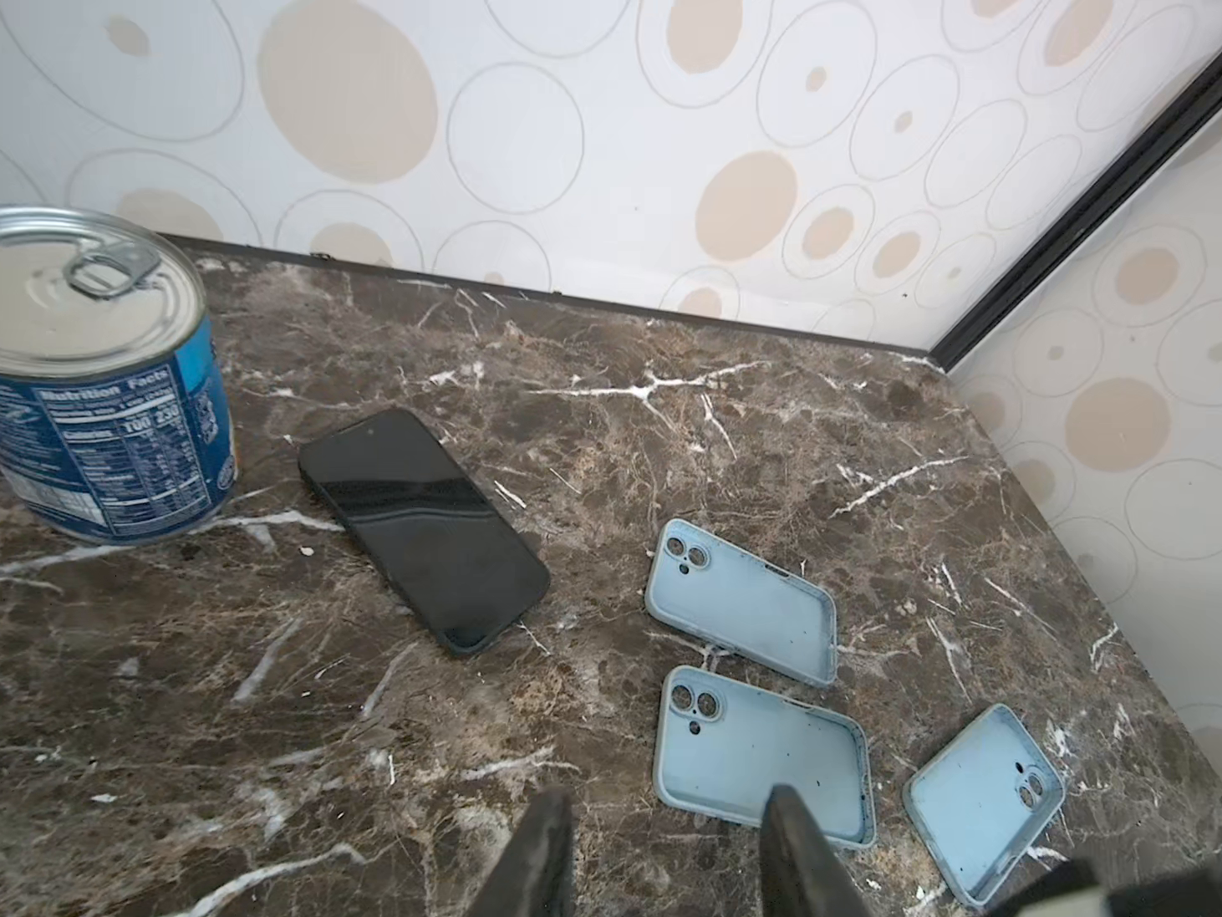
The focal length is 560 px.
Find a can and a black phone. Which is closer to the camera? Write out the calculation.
Can: at (55, 374), depth ≈ 19.3 cm
Black phone: at (425, 530), depth ≈ 32.8 cm
Compare the depths: 19.3 < 32.8
Answer: can
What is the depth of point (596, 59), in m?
0.403
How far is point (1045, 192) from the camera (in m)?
0.646
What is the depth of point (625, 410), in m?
0.466
